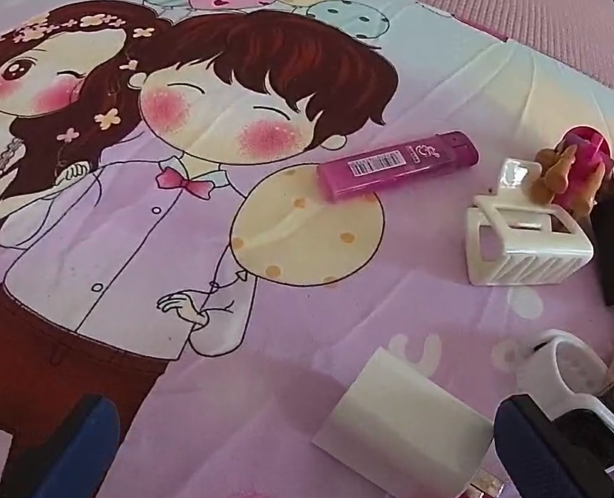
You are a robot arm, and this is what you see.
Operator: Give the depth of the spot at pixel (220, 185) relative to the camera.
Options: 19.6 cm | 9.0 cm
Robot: 19.6 cm
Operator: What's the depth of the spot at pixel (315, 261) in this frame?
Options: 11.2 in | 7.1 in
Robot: 7.1 in
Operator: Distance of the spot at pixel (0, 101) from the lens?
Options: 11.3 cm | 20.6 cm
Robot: 20.6 cm
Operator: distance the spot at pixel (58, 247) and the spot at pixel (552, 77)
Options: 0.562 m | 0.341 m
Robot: 0.341 m
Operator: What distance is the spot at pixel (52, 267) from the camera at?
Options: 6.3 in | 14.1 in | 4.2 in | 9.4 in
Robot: 6.3 in
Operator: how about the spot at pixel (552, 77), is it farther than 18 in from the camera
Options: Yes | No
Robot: No
